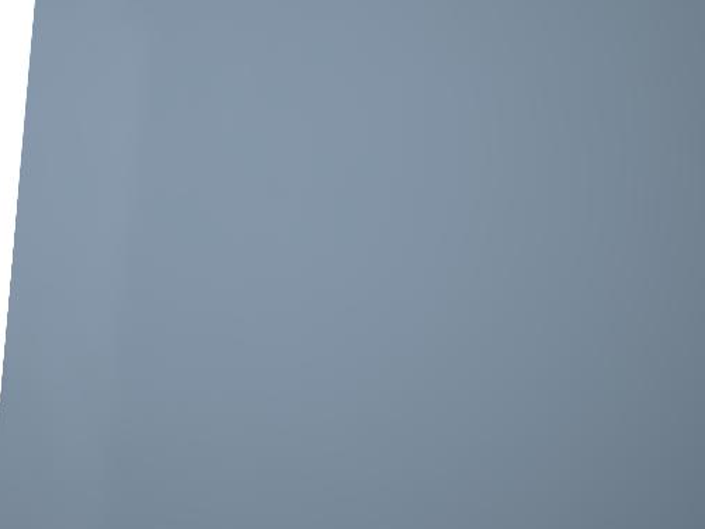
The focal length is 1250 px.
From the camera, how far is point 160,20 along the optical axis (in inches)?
28.5

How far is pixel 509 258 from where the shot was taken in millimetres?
519

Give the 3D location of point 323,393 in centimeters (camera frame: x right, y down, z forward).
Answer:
(-1, 6, 60)

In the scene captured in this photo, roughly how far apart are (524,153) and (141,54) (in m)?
0.31

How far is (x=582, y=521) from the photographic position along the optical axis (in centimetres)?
49

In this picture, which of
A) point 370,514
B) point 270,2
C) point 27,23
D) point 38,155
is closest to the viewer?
point 370,514

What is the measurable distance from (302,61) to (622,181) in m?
0.21

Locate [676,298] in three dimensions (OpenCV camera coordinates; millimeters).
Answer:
(116, 12, 460)

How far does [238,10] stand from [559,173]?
0.24 meters

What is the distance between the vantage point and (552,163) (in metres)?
0.50

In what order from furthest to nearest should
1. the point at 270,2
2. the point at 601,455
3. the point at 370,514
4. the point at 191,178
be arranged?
the point at 191,178 → the point at 270,2 → the point at 370,514 → the point at 601,455

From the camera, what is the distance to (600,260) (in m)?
0.48

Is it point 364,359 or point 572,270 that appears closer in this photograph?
point 572,270

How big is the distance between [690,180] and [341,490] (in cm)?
23

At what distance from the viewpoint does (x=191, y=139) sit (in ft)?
2.28

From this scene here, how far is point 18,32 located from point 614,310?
23.8 ft

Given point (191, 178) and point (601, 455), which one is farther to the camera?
point (191, 178)

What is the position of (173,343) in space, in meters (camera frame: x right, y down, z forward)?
(-0.10, 0.04, 0.70)

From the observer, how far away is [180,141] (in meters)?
0.70

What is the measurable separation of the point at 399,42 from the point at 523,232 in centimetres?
12

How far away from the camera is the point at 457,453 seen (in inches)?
21.2

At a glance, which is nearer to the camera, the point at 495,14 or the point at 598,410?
the point at 598,410

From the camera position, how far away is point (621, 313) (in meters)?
0.48
